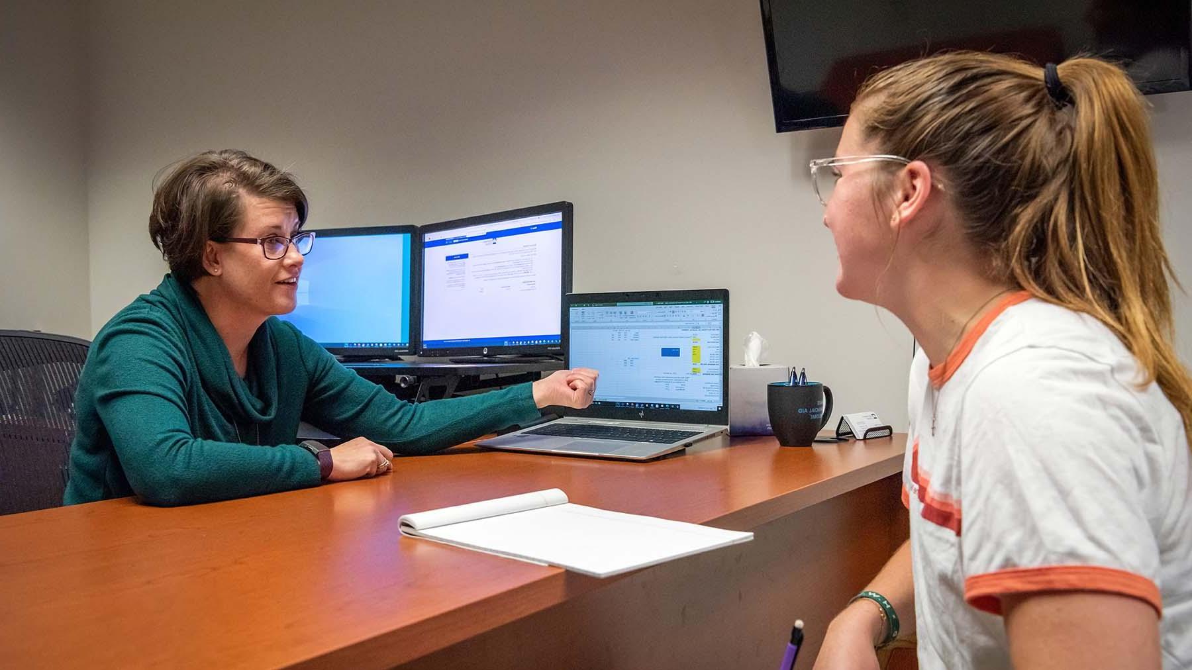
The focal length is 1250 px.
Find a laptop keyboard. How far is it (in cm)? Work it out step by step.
Position in the image: (613, 433)
Endpoints: (526, 430), (697, 434)
Apparent size = √((697 - 526)² + (434 - 430)²) = 171 px
Physical size ≈ 28.1 cm
Distance = focal length · physical size / apparent size = 1250 · 28.1 / 171 = 205.4 cm
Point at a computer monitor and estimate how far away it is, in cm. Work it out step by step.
Position in the image: (496, 283)
Endpoints: (421, 348), (571, 216)
Apparent size = √((571 - 421)² + (348 - 216)²) = 200 px
Physical size ≈ 40.6 cm
Distance = focal length · physical size / apparent size = 1250 · 40.6 / 200 = 253.8 cm
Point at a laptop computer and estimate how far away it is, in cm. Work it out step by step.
Position in the image: (639, 375)
Endpoints: (496, 448), (727, 310)
Apparent size = √((727 - 496)² + (448 - 310)²) = 269 px
Physical size ≈ 46.1 cm
Distance = focal length · physical size / apparent size = 1250 · 46.1 / 269 = 214.2 cm
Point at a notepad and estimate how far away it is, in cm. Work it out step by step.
Position in the image: (566, 534)
Endpoints: (399, 520), (750, 539)
Apparent size = √((750 - 399)² + (539 - 520)²) = 352 px
Physical size ≈ 38.6 cm
Distance = focal length · physical size / apparent size = 1250 · 38.6 / 352 = 137.1 cm
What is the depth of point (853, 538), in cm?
211.7
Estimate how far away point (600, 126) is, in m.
2.878
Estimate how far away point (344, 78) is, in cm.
340.9
